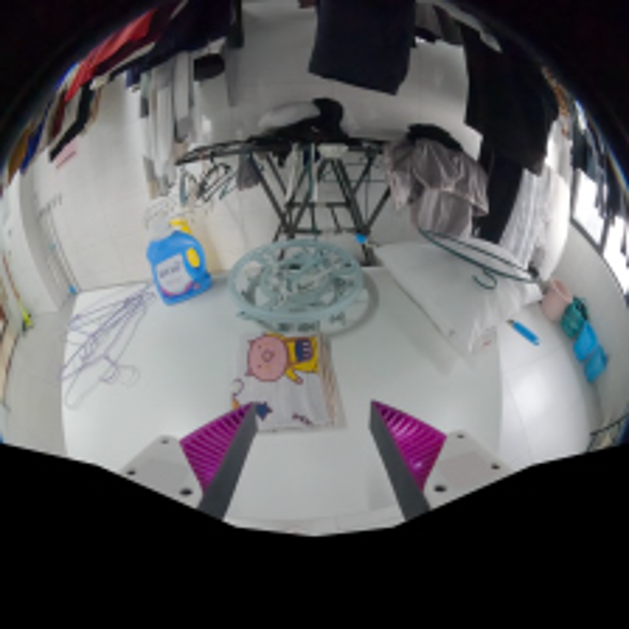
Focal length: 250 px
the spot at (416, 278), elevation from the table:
0.093 meters
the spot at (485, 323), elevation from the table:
0.094 meters
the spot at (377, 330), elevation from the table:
0.000 meters
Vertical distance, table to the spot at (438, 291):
0.100 meters
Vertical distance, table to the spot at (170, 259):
0.128 meters
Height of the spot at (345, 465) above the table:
0.000 meters
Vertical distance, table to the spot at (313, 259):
0.060 meters
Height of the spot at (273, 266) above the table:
0.055 meters
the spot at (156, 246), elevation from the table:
0.170 meters
